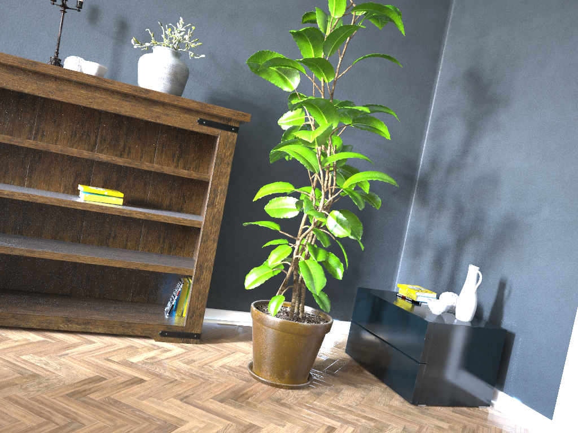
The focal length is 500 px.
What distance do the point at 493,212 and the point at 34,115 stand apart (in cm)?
240

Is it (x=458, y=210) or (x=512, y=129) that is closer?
(x=512, y=129)

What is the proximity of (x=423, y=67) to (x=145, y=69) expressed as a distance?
1.82m

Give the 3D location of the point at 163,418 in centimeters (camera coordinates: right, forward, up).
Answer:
(-42, 169, -66)

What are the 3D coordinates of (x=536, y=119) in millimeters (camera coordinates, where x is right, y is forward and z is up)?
(1233, 2493, 525)

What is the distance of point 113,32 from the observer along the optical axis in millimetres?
2590

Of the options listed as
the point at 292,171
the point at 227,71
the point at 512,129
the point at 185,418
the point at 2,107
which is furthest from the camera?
the point at 292,171

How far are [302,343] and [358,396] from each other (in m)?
0.38

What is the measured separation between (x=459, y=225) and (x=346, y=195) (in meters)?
0.70

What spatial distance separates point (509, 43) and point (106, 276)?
2.53 m

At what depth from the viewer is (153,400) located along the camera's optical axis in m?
1.81

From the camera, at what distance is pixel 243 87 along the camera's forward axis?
9.38 ft

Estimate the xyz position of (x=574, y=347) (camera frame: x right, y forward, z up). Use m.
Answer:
(1.18, 2.07, -0.51)

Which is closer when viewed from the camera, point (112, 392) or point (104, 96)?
point (112, 392)

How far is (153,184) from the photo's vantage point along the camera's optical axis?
2706mm

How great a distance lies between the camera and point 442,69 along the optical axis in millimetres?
3278

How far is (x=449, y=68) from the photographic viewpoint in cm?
321

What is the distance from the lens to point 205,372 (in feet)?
7.10

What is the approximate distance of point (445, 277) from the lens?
293 centimetres

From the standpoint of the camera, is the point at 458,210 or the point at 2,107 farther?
the point at 458,210

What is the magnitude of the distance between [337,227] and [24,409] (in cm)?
130

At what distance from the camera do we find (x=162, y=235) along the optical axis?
9.05 ft

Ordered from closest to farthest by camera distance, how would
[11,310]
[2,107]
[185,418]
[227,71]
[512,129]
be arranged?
[185,418] < [11,310] < [2,107] < [512,129] < [227,71]
